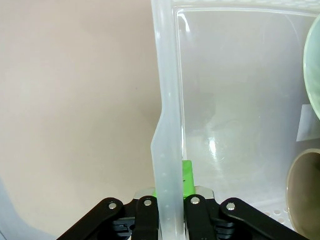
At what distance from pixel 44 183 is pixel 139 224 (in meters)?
0.351

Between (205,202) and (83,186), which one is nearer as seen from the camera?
(205,202)

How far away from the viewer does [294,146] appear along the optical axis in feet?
0.764

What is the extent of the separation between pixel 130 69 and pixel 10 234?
2.289 feet

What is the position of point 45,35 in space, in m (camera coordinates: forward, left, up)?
(0.269, 0.159, 0.114)

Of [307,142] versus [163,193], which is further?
[307,142]

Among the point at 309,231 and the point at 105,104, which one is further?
the point at 105,104

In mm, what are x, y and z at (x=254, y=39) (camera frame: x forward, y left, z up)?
(203, -94, 81)

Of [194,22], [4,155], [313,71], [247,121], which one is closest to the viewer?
[313,71]

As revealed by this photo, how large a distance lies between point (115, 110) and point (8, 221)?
1.847 ft

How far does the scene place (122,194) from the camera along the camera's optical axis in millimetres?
320

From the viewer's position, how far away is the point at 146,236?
90 millimetres

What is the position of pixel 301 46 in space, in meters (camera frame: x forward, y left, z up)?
(0.194, -0.145, 0.076)

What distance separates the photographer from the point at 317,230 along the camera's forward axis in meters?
0.157

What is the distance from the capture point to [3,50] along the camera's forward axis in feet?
0.993

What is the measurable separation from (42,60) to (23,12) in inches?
3.42

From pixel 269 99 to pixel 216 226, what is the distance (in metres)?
0.165

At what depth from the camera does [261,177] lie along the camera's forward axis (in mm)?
255

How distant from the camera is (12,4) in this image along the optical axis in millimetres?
270

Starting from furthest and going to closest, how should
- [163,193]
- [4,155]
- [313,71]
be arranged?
[4,155], [313,71], [163,193]

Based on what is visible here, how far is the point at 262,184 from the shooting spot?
25.8 centimetres

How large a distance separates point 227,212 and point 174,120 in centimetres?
5.4

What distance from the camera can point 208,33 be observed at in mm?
209
